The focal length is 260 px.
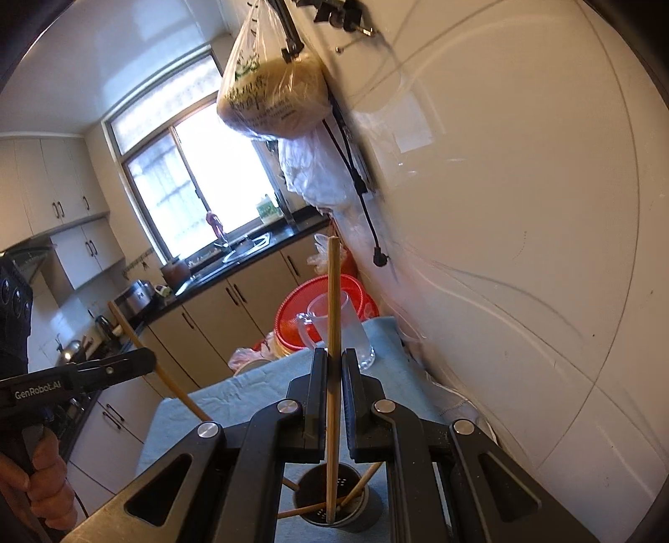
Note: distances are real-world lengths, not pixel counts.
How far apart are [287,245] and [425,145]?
1250mm

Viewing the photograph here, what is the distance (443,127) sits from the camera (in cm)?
20.5

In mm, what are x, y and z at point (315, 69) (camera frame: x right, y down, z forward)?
(-25, -406, 344)

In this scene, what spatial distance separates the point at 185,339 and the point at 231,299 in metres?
0.485

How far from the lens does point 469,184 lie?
0.220 metres

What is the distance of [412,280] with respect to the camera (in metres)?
0.559

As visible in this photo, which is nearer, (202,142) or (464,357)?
(464,357)

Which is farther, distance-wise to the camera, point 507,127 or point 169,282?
point 169,282

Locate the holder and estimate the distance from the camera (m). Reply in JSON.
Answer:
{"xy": [313, 486], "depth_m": 0.231}

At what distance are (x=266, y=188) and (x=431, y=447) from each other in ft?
6.770

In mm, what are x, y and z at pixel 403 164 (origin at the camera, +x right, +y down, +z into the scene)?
(109, -182, 333)

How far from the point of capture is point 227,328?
158.6 centimetres

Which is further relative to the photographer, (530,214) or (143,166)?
(143,166)

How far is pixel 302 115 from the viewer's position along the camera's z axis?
15.63 inches

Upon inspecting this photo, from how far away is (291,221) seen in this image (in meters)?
1.824

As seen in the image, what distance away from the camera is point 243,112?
38.5 centimetres

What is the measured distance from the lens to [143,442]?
0.924 metres

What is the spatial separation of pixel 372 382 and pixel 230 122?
55.9 cm
